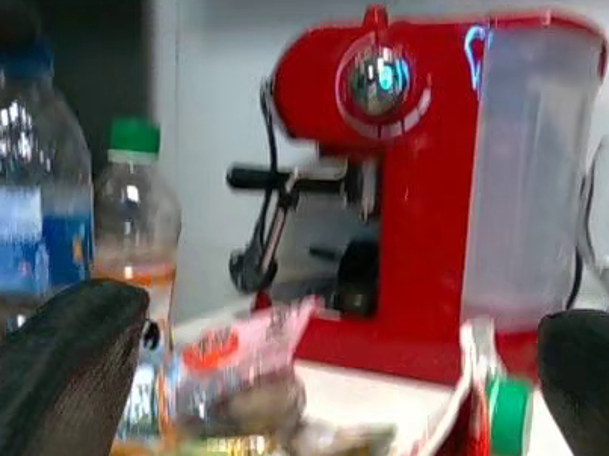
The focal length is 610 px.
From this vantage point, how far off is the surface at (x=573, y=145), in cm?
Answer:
47.1 centimeters.
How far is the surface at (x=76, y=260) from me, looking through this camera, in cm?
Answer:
29.0 centimeters.
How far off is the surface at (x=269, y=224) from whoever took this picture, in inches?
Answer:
21.0 inches.
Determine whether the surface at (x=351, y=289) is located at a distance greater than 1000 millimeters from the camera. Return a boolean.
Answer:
False
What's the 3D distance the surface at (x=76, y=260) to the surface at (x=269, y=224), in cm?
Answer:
25.6 centimeters.
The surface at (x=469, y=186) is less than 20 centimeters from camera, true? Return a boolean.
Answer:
False
